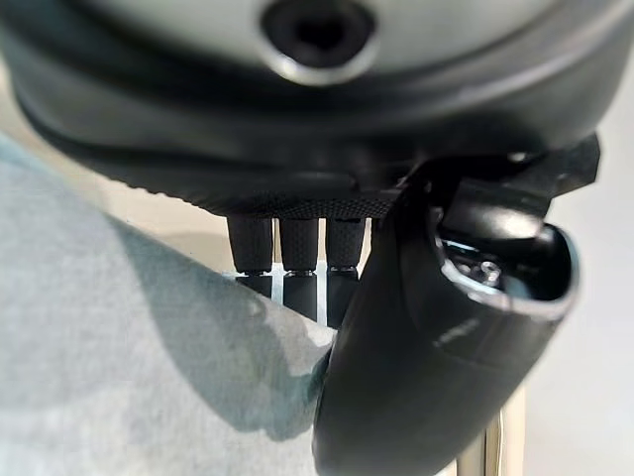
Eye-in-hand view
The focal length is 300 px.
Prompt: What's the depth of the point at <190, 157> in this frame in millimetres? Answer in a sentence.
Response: The point at <190, 157> has a depth from the camera of 61 mm.

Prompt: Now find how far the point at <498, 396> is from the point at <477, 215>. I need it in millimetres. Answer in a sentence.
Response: The straight-line distance between the point at <477, 215> and the point at <498, 396> is 41 mm.

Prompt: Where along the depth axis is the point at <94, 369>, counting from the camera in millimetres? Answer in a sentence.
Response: The distance from the camera to the point at <94, 369> is 66 mm.

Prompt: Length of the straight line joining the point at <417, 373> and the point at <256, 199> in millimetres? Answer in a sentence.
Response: The direct distance between the point at <417, 373> and the point at <256, 199> works out to 55 mm.

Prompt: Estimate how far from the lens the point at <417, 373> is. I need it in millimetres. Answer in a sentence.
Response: Seen from the camera, the point at <417, 373> lies at a depth of 67 mm.

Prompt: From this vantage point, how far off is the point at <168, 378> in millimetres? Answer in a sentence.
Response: From where the picture was taken, the point at <168, 378> is about 75 mm away.

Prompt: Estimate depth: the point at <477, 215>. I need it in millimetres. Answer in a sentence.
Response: Seen from the camera, the point at <477, 215> lies at a depth of 64 mm.

